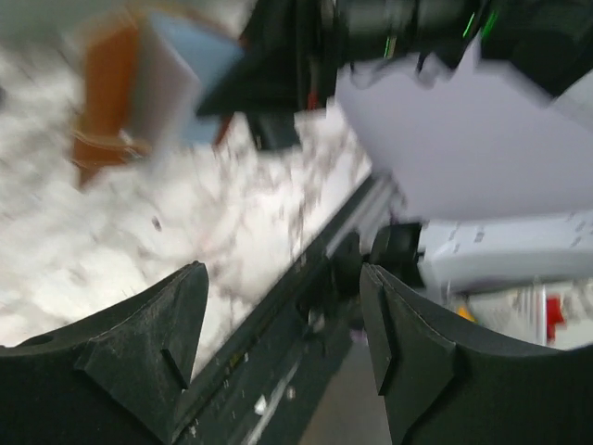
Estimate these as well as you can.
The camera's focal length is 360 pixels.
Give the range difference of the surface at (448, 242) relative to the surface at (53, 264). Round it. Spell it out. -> Thirteen centimetres.
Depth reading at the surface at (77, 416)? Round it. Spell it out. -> Six centimetres.
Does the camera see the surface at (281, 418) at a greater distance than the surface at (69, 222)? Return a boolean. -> True
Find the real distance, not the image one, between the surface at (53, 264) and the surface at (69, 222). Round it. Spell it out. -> Four centimetres.
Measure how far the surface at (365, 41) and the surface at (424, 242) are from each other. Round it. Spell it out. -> Twenty-seven centimetres.
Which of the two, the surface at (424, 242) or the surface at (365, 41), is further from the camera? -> The surface at (424, 242).
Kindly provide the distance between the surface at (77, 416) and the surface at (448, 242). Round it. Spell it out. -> Forty-one centimetres.
